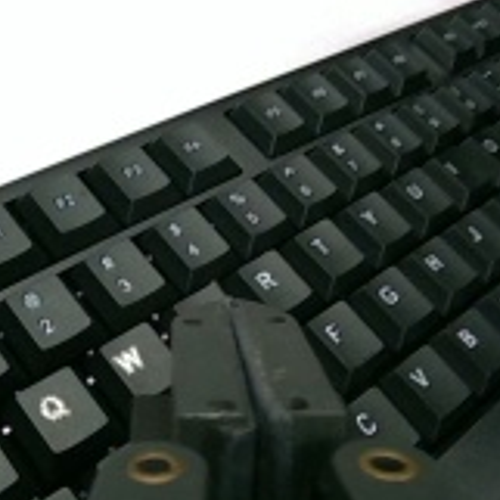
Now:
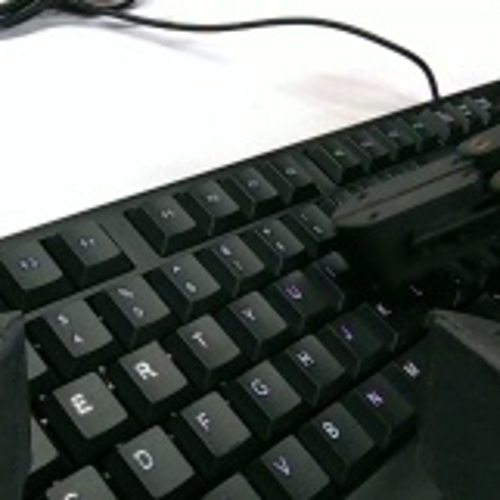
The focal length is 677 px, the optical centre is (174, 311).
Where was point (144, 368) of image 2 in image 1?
[265, 277]
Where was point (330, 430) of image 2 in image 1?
[466, 338]
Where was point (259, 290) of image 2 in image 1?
[377, 190]
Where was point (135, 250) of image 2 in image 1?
[241, 152]
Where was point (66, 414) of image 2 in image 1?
hidden
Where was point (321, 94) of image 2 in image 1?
out of view
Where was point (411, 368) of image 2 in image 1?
out of view
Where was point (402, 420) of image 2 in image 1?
out of view
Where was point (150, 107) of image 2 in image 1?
out of view
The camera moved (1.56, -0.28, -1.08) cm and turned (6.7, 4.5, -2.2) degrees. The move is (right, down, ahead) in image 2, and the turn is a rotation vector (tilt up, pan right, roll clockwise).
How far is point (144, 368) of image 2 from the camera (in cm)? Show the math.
Match in image 1: (265, 277)
Lens distortion: small
Corrected for the turn = (265, 277) rotated by (-6.7, -4.5, 2.2) degrees = (211, 359)
Shift in x = 211 - 144 = 67 px
Pixels from centre = 211 - 174 = 37 px
Depth = (focal length * move right - pixels from centre * move ahead) / shift = (677 * 1.56 - 37 * (-1.08)) / 67 = (1056.12 - (-39.96)) / 67 = 1096.08 / 67 = 16.4 cm
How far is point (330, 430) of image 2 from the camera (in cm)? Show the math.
Match in image 1: (466, 338)
Lens distortion: small
Corrected for the turn = (466, 338) rotated by (-6.7, -4.5, 2.2) degrees = (405, 426)
Shift in x = 405 - 330 = 75 px
Pixels from centre = 405 - 174 = 231 px
Depth = (focal length * move right - pixels from centre * move ahead) / shift = (677 * 1.56 - 231 * (-1.08)) / 75 = (1056.12 - (-249.48)) / 75 = 1305.6 / 75 = 17.4 cm
